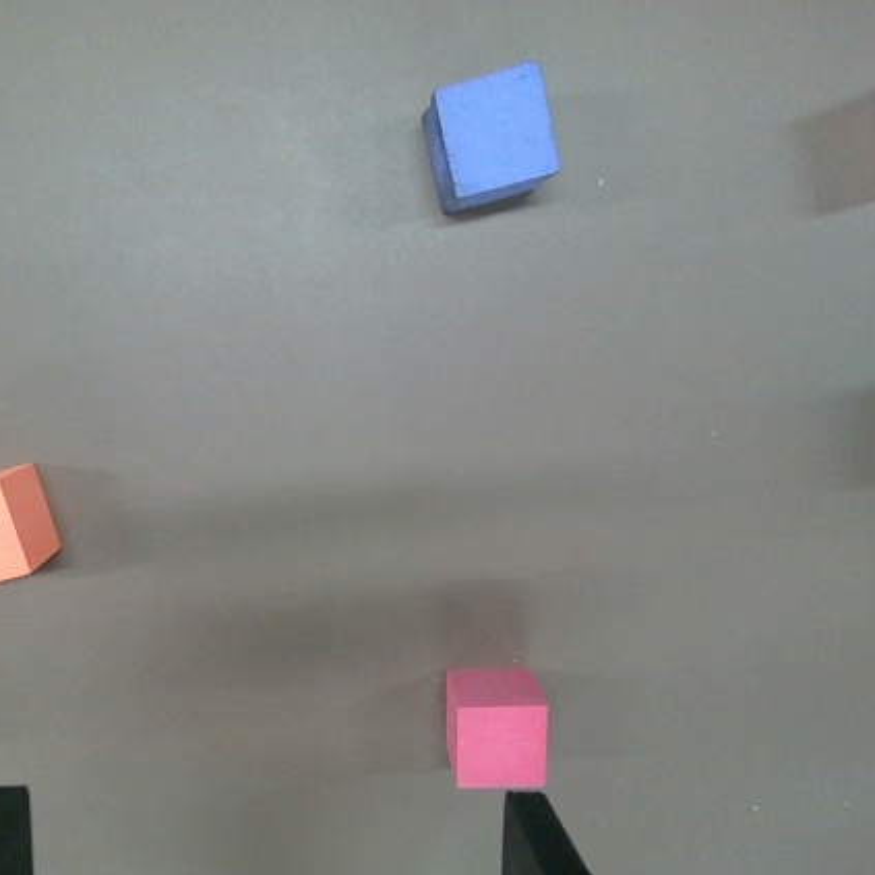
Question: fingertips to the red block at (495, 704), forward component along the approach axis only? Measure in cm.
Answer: Around 35.2 cm

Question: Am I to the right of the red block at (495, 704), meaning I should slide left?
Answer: No

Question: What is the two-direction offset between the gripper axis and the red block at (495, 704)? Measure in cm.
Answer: Right by 12.4 cm, then down by 9.9 cm

